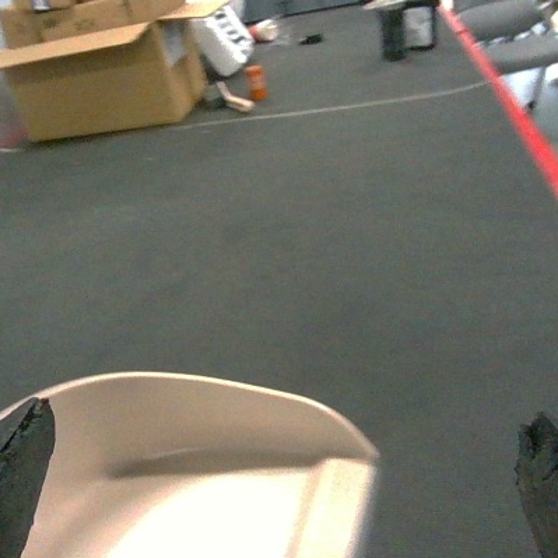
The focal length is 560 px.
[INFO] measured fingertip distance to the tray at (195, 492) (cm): 18.1
